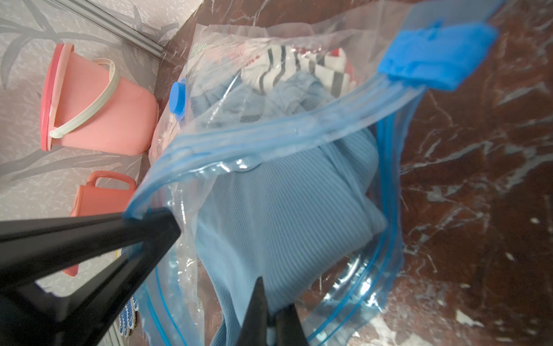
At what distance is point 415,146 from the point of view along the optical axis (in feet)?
0.426

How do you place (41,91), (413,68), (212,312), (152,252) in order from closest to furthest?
(413,68), (152,252), (212,312), (41,91)

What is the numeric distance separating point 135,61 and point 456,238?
2.622 feet

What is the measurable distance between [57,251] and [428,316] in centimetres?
17.7

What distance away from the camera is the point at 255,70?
188 mm

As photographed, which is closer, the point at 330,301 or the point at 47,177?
the point at 330,301

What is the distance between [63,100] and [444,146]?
0.552 m

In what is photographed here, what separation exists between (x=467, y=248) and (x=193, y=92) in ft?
0.871

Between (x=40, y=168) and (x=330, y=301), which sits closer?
(x=330, y=301)

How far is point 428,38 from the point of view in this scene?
6.9 centimetres

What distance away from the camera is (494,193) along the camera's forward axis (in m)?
0.105

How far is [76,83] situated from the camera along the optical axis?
1.178 ft

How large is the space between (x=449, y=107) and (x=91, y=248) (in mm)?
195

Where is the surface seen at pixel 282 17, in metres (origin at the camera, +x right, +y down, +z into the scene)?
(0.007, -0.174, 0.236)

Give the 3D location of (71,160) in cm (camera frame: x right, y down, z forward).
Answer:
(-54.0, -3.1, 49.4)

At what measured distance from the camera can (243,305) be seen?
11.7 centimetres

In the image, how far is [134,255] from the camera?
0.095 metres

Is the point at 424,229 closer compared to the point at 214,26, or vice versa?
the point at 424,229

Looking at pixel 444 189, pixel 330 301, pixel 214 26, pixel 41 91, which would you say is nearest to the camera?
pixel 444 189

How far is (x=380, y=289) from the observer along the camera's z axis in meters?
0.130

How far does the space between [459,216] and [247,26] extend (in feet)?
1.020

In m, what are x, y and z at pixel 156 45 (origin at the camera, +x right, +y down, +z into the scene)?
(-0.378, -0.374, 0.604)

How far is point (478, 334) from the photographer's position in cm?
10.1
